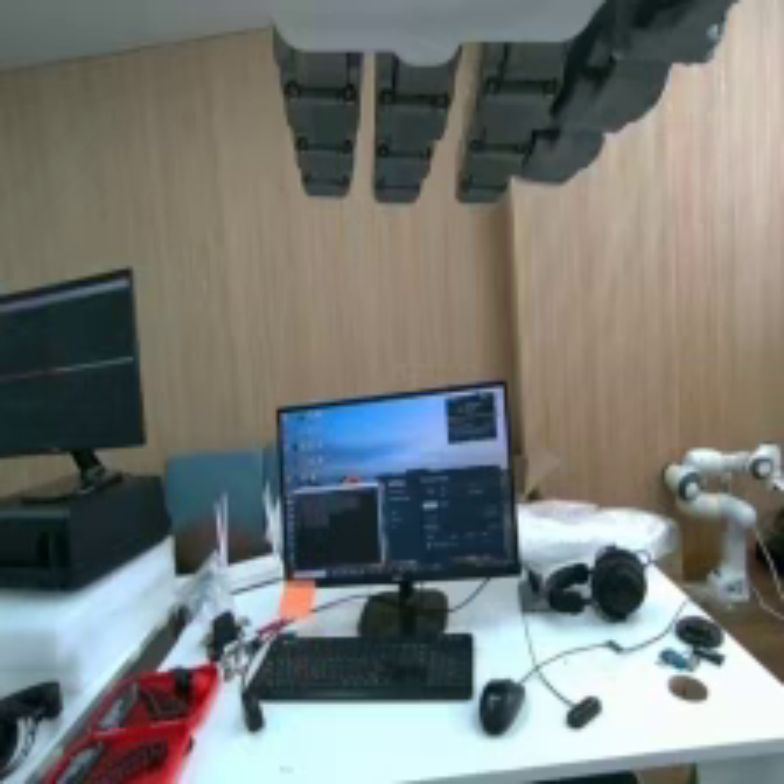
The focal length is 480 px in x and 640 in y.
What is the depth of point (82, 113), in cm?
275.3
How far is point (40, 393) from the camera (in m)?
1.22
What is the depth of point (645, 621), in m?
1.01
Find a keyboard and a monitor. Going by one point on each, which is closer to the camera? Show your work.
Keyboard: at (292, 666), depth ≈ 98.3 cm
Monitor: at (404, 491), depth ≈ 109.8 cm
Depths: 98.3 < 109.8
Closer to the camera: keyboard
